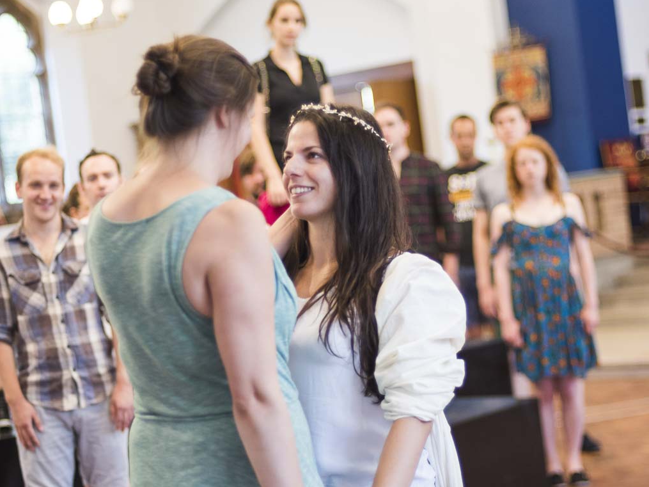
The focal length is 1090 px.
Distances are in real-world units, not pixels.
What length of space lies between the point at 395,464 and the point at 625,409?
5.04 meters

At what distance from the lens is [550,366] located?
186 inches

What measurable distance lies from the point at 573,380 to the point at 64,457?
7.48 feet

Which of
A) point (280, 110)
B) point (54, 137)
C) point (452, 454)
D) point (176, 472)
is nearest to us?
point (176, 472)

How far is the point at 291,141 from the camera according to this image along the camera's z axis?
1930 mm

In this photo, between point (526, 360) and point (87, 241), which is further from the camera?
point (526, 360)

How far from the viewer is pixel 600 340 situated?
912 cm

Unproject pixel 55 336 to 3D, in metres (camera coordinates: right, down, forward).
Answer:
(-0.89, 0.31, 3.59)

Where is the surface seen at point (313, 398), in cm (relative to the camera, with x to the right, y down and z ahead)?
(-2, 26, 182)

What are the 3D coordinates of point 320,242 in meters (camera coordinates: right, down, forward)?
(-0.01, 0.00, 1.96)

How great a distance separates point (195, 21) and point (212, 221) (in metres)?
13.2

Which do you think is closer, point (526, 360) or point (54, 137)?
point (526, 360)

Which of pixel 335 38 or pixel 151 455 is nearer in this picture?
pixel 151 455

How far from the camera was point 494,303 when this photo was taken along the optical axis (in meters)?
5.55

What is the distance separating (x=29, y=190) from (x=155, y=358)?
2140mm

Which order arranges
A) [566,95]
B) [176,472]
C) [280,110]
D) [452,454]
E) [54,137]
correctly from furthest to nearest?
1. [54,137]
2. [566,95]
3. [280,110]
4. [452,454]
5. [176,472]

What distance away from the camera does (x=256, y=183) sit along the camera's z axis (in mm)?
5081

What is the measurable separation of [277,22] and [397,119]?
2.80 feet

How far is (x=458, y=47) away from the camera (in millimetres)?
11551

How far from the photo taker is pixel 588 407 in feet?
22.0

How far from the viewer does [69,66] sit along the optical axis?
46.7ft

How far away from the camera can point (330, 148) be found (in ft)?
6.19

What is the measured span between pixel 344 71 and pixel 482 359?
7.63 m
